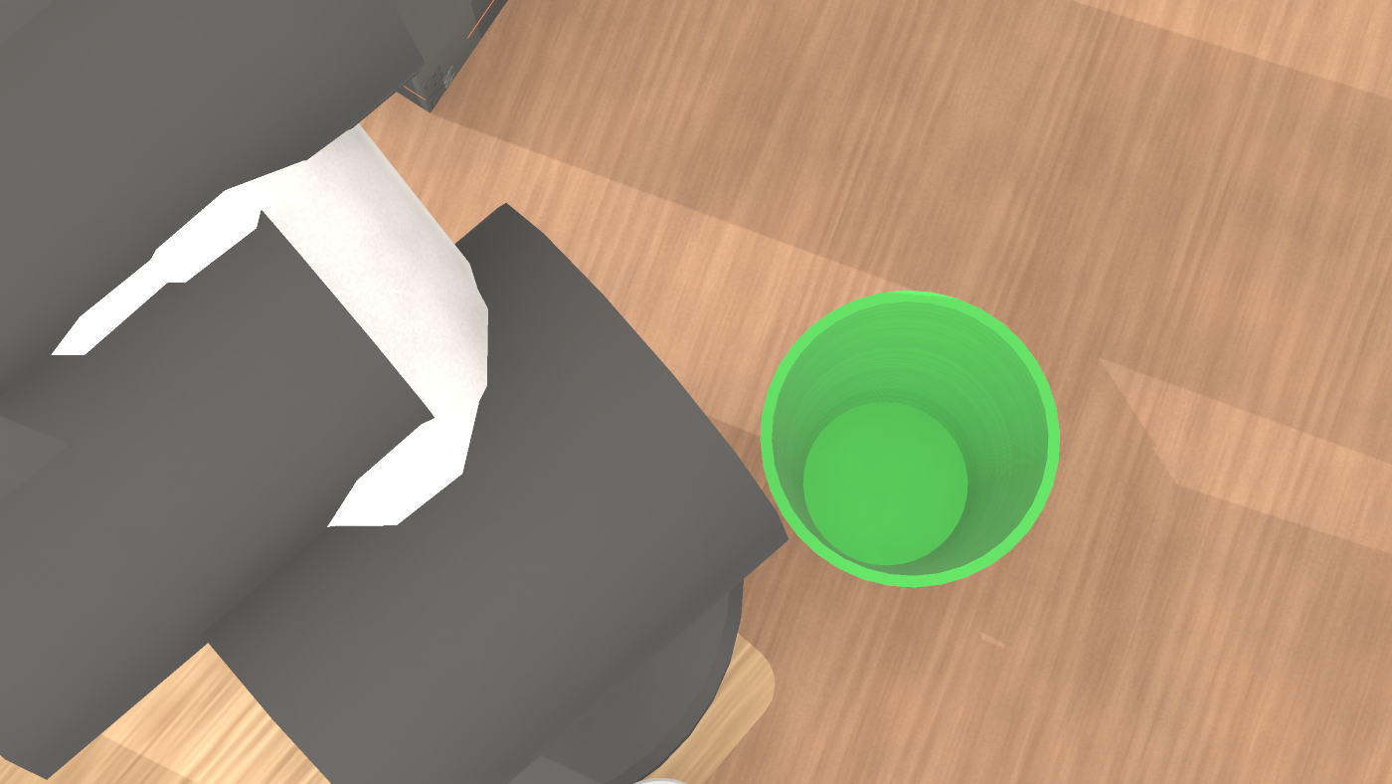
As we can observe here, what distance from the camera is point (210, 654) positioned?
2.626 feet

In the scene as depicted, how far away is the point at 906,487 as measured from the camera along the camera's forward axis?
80.4 centimetres

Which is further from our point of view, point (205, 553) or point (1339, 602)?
point (1339, 602)

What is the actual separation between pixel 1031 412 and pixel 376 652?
0.696ft

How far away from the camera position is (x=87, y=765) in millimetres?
795

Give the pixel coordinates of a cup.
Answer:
(910, 439)

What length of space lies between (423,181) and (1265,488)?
0.876 feet

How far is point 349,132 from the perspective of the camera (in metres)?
0.584

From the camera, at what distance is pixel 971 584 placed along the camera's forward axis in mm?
804

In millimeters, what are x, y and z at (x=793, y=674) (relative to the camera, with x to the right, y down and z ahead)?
(29, 82, 800)

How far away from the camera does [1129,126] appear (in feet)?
2.708

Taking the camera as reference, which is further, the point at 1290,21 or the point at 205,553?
the point at 1290,21

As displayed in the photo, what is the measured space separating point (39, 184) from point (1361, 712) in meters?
0.442

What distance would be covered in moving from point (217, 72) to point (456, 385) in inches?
3.78

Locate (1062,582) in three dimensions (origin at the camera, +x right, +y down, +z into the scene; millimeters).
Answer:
(108, 56, 804)

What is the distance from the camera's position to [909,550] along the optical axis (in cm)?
80.1

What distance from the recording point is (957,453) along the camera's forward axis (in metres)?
0.806

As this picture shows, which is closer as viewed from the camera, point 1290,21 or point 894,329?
point 894,329
